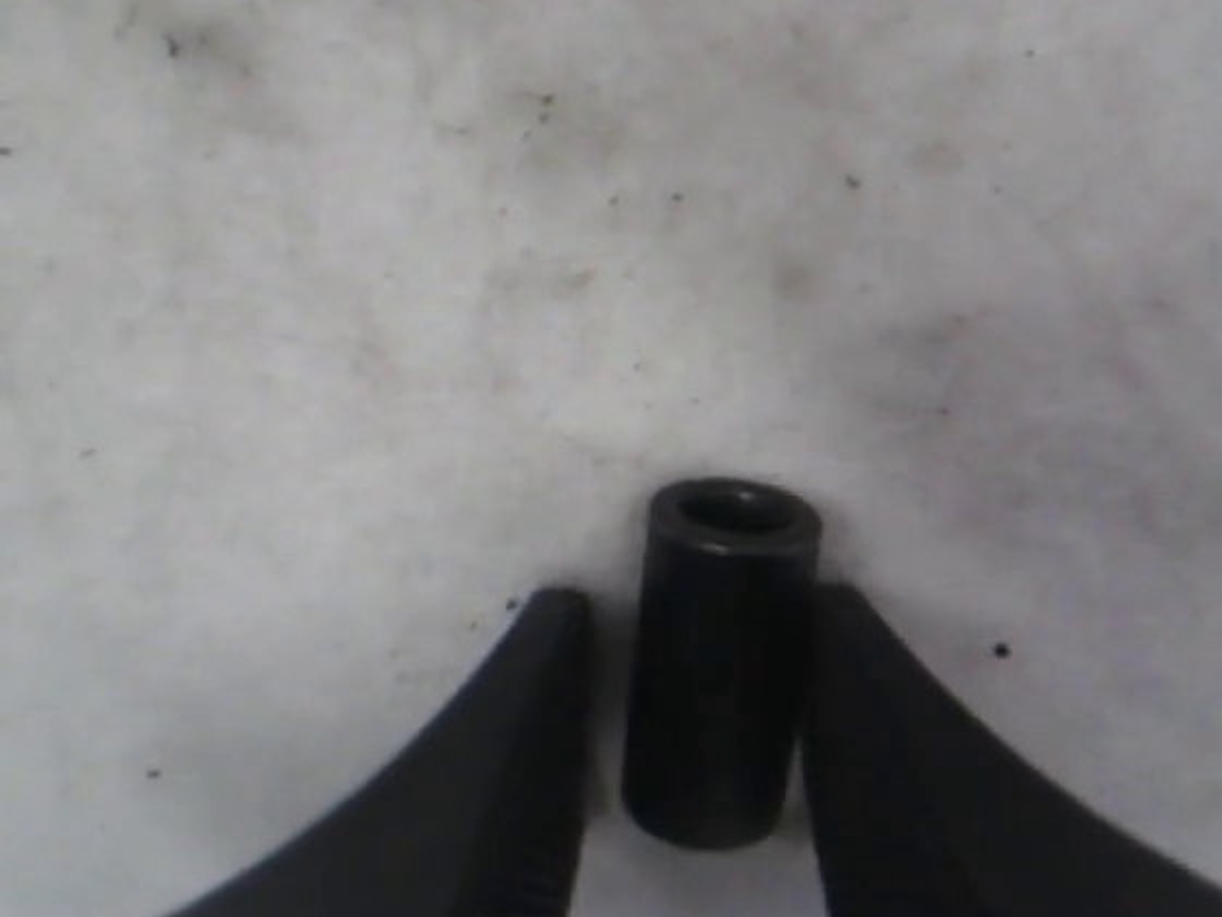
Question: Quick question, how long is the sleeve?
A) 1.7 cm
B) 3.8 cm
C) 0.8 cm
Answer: B

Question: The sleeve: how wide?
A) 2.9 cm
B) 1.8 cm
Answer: B

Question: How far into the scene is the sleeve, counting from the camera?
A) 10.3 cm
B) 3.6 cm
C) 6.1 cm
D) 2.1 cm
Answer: A

